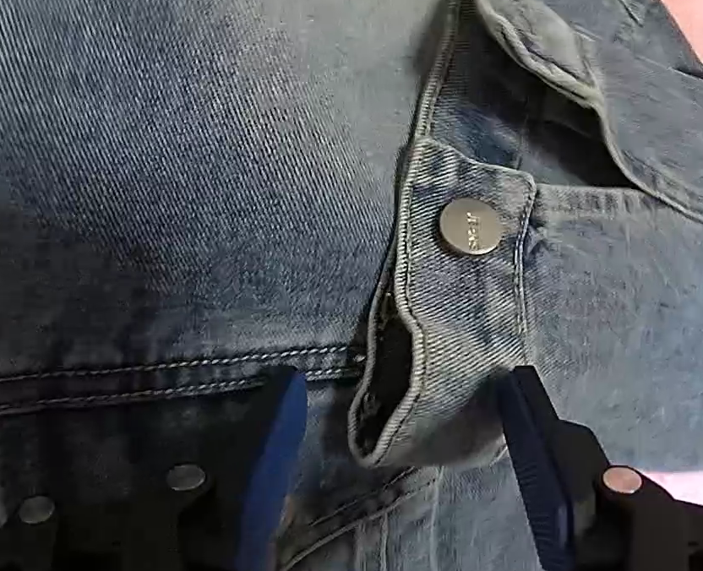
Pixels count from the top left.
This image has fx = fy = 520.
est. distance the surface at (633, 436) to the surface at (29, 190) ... 9.3 inches
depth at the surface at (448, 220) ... 5.5 inches
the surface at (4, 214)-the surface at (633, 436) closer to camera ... The surface at (4, 214)
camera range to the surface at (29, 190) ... 3.5 inches
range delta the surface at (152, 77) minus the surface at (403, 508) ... -2.0 inches
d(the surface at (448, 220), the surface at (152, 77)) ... 3.4 inches
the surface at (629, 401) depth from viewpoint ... 7.5 inches
